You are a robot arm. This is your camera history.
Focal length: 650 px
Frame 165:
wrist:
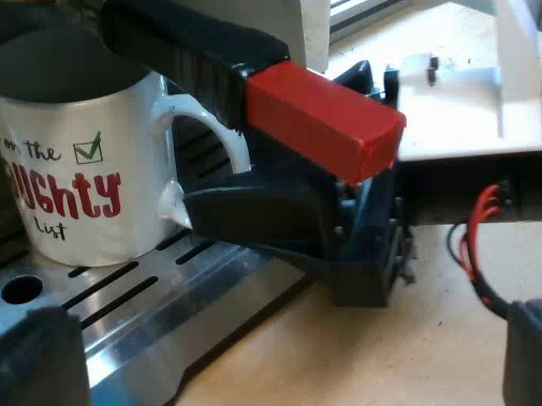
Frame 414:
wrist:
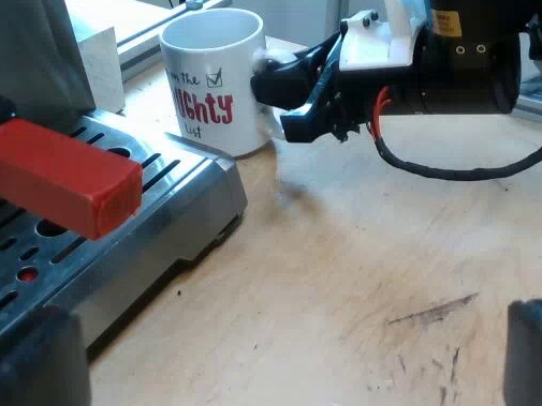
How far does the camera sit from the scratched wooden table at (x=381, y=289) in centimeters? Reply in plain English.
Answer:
41.7 cm, roughly.
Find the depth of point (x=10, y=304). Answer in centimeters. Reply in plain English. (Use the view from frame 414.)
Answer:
Looks like 32.4 cm.
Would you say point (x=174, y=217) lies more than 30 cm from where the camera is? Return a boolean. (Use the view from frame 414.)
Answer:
True
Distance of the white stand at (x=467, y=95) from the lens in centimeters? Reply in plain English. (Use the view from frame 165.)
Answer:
It's roughly 23.4 cm from the lens.
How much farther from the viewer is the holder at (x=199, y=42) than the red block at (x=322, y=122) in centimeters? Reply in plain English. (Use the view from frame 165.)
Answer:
Roughly 2.7 cm.
